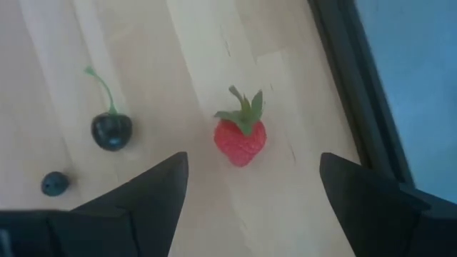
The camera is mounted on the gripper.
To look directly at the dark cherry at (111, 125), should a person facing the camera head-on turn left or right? right
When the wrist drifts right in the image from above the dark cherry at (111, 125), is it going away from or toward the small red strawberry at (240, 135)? toward
